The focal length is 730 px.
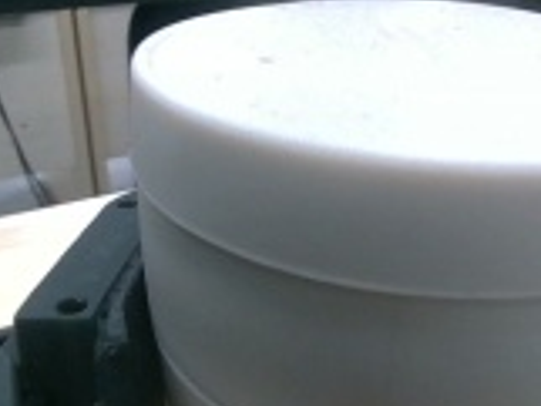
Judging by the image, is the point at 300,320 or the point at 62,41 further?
the point at 62,41

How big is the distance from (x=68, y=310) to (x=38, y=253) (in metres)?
0.451

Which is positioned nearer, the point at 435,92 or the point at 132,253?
the point at 435,92

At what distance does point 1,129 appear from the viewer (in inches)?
60.53

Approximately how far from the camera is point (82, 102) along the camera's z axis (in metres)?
1.581

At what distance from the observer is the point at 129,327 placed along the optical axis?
3.05 inches

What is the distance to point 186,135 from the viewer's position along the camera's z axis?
60mm

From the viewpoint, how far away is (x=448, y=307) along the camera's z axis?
56mm

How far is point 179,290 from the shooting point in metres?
0.069

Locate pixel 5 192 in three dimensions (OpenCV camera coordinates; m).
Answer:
(-0.561, -0.022, 1.588)

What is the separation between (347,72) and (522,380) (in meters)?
0.032

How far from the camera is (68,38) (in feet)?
4.998

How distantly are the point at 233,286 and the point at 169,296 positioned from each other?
0.43 inches

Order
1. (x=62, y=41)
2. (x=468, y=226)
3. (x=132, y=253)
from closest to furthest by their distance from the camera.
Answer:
(x=468, y=226) < (x=132, y=253) < (x=62, y=41)

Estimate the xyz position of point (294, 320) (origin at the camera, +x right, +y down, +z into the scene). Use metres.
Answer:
(0.002, 0.010, 0.061)

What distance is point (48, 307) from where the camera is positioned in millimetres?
74

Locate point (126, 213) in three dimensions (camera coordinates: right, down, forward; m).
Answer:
(-0.018, 0.001, 0.094)

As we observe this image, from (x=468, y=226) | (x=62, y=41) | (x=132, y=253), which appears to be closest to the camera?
(x=468, y=226)

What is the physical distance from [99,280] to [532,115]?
0.047m

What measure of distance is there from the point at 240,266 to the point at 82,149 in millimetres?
1617

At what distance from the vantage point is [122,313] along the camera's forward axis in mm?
76

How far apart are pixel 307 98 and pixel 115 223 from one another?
0.127ft
